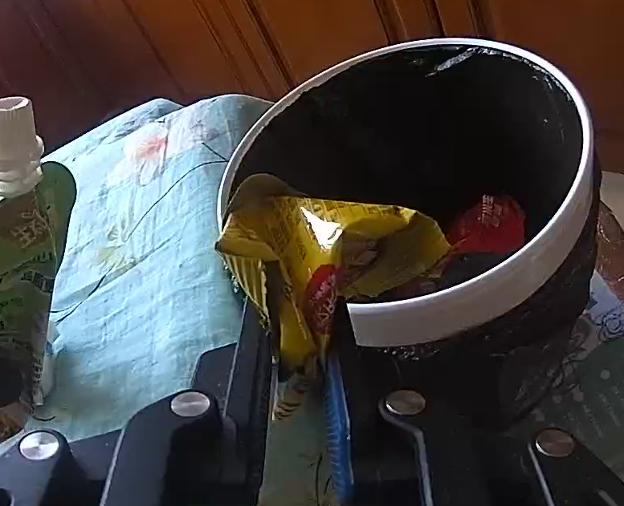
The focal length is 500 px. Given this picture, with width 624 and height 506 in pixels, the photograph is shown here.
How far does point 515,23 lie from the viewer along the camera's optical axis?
59.8 cm

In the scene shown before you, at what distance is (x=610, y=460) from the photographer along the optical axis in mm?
303

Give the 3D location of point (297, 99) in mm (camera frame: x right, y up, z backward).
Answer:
(-9, 99, -311)

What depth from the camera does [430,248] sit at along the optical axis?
0.358ft

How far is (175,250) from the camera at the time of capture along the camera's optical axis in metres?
0.289

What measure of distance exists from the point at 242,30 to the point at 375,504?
3.278 ft

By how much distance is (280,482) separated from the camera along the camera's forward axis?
0.188 metres

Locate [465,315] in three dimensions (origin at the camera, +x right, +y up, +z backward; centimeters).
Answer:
(6.0, -2.6, -18.7)

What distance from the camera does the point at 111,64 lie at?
4.516 feet

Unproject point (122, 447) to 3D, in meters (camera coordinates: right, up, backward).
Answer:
(-0.028, -0.031, -0.068)

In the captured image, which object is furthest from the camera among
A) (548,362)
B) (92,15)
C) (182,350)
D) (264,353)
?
(92,15)

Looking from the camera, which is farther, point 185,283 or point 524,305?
point 185,283

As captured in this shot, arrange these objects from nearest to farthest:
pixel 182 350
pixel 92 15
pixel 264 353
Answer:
pixel 264 353
pixel 182 350
pixel 92 15

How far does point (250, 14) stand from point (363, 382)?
93.9cm

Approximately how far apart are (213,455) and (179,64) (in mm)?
1239

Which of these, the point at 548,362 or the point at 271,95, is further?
the point at 271,95

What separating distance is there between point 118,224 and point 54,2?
1369 millimetres

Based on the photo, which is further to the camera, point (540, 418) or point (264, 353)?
point (540, 418)

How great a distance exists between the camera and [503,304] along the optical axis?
0.616ft

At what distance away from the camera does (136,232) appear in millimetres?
321

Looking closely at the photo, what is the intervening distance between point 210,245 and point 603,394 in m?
0.318

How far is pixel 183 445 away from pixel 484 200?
0.996 feet

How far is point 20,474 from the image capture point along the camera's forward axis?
6.0 centimetres
